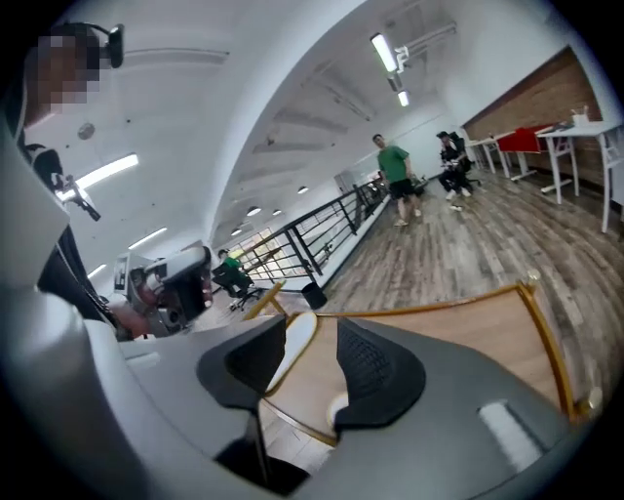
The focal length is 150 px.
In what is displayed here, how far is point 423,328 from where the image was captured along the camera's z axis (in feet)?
0.747

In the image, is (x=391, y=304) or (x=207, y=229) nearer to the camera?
(x=391, y=304)

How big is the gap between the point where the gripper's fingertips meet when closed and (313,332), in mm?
319

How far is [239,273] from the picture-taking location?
8.497 feet

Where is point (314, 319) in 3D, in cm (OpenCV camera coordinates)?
(0.5, 22.6, 40.9)

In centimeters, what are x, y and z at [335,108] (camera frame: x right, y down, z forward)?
(69.3, -404.6, 347.7)

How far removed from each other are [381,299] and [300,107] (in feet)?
14.527

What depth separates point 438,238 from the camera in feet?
4.844

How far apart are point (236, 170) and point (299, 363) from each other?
2.455 meters

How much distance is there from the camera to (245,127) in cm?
137.2

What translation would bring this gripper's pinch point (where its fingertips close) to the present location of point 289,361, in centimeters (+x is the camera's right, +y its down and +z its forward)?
(-5.2, 24.3, 20.2)

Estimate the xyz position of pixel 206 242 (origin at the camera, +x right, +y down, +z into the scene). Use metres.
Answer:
(-3.980, -0.039, 4.804)

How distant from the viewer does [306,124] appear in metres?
3.764

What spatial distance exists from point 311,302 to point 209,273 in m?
1.555

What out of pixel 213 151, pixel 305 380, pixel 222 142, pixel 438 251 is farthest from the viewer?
pixel 213 151

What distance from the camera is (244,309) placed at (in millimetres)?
2731

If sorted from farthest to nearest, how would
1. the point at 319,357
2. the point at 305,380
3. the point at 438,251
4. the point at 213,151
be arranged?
the point at 213,151 > the point at 438,251 > the point at 319,357 > the point at 305,380

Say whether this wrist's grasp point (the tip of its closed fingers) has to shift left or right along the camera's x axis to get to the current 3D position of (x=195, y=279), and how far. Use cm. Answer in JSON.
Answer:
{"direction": "left", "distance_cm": 17.7}

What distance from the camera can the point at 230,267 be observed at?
249.9cm

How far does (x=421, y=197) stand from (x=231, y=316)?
17.547 feet

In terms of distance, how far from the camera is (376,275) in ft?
5.209

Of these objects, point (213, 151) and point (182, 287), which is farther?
point (213, 151)

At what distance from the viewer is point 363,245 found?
8.633 ft

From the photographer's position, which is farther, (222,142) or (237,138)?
(222,142)

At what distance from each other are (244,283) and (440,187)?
213.77 inches

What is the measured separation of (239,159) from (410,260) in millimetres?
2516

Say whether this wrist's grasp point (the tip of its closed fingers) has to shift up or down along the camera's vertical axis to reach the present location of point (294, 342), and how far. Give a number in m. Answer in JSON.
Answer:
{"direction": "down", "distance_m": 0.220}
